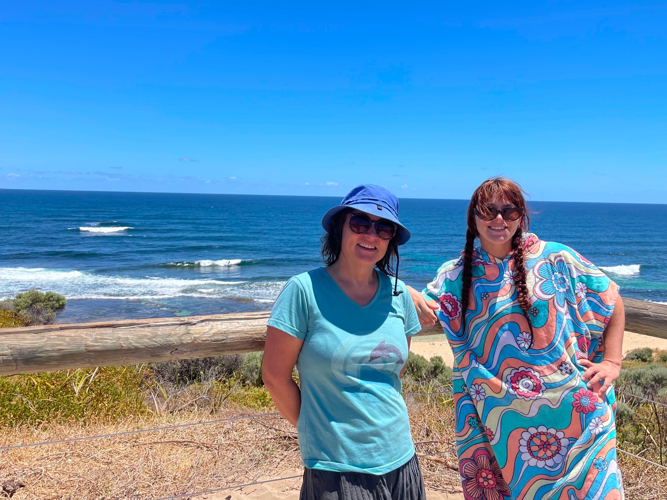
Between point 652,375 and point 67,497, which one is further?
point 652,375

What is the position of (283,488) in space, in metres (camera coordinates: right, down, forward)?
(-0.29, 1.38, 2.73)

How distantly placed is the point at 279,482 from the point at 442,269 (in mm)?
1634

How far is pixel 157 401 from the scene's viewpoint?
14.2 feet

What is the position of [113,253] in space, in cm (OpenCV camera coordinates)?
(-1558, 26, 3301)

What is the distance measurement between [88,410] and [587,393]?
3563 millimetres

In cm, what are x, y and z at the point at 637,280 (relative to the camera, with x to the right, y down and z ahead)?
(1911, 191, 3051)

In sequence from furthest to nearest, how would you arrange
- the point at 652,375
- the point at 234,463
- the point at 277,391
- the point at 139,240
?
1. the point at 139,240
2. the point at 652,375
3. the point at 234,463
4. the point at 277,391

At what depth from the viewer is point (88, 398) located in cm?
391

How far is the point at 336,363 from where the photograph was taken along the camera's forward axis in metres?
1.61

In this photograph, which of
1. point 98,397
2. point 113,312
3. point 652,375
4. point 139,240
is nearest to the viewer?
point 98,397

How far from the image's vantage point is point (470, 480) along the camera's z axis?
2.06m

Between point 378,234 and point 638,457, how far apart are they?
233 cm

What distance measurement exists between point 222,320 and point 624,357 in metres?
14.6

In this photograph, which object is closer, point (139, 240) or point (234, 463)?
point (234, 463)

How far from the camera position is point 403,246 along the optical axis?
169ft

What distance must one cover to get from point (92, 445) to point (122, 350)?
4.46 feet

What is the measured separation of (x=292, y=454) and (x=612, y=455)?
188cm

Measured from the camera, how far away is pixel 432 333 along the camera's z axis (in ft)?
7.77

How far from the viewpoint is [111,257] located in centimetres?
3119

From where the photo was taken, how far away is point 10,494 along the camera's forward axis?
2445mm

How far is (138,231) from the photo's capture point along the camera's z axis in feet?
160

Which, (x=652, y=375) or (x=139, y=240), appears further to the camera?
(x=139, y=240)
